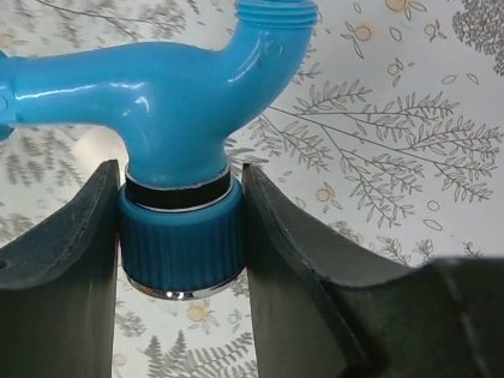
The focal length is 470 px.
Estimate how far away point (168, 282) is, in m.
0.12
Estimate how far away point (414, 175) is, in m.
0.27
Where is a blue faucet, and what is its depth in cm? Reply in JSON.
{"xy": [173, 99], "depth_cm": 11.5}
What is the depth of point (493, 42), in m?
0.25
